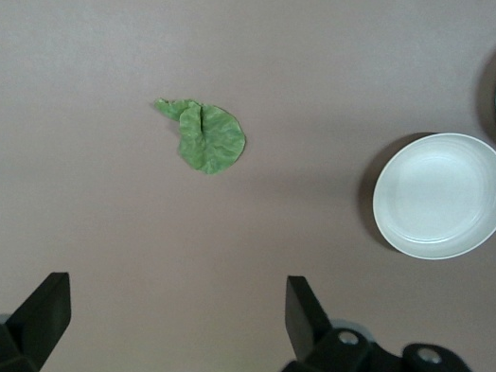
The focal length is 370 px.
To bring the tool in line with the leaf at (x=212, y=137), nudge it right.
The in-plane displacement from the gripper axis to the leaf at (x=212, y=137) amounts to 0.03 metres to the right and 0.05 metres up.
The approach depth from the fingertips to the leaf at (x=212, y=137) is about 0.40 metres.
